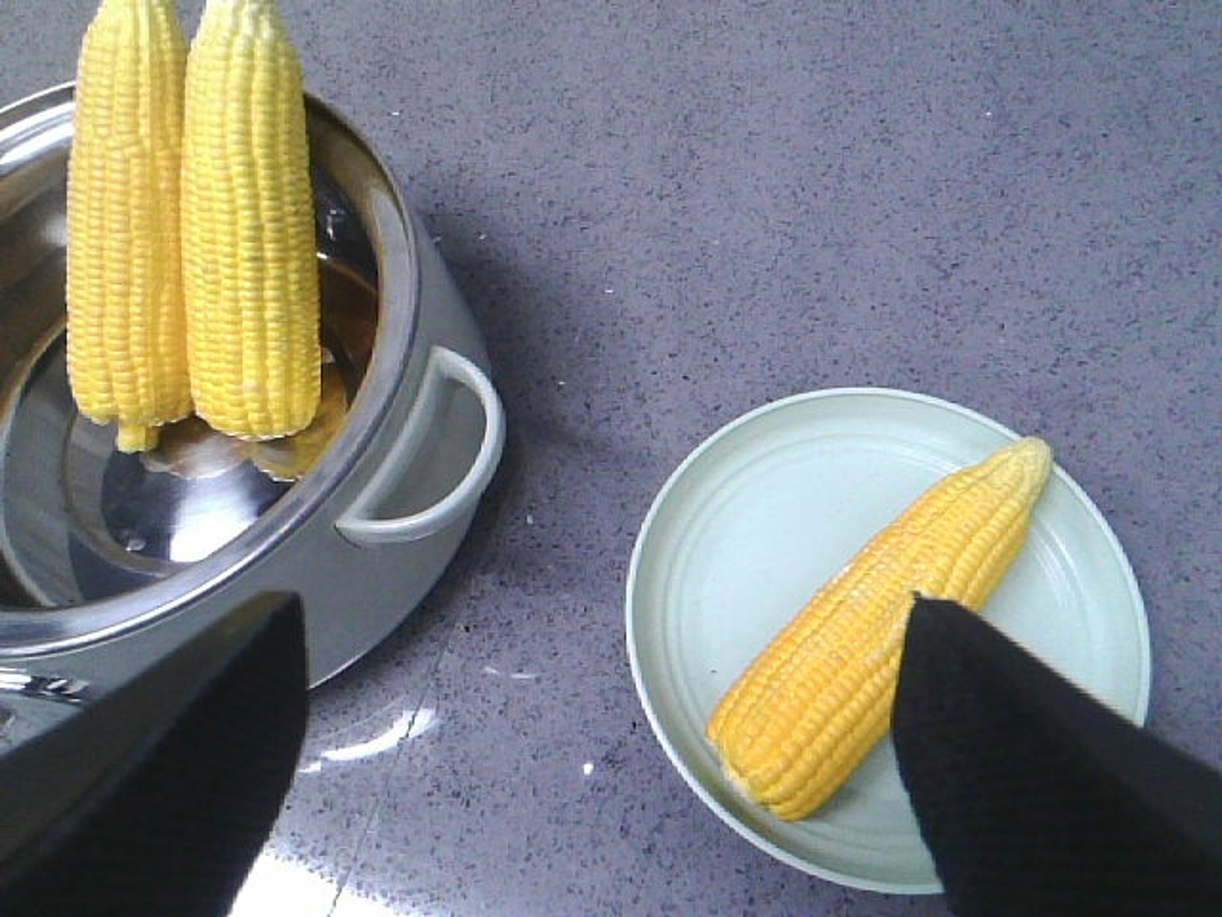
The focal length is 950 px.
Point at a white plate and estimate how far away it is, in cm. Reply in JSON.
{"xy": [766, 511], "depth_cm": 41.1}
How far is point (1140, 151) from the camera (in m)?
0.488
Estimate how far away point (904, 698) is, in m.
0.119
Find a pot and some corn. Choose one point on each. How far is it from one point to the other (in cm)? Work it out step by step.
Pot: pixel (128, 553), depth ≈ 40.5 cm
Corn: pixel (804, 715), depth ≈ 33.5 cm
Difference in the image plane ≈ 27.7 cm
Depth difference = 40.5 - 33.5 = 7.0 cm
Straight-line distance = √(difference in the image plane² + depth difference²) = √(27.7² + 7.0²) = 28.6 cm
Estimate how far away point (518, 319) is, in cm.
47.9
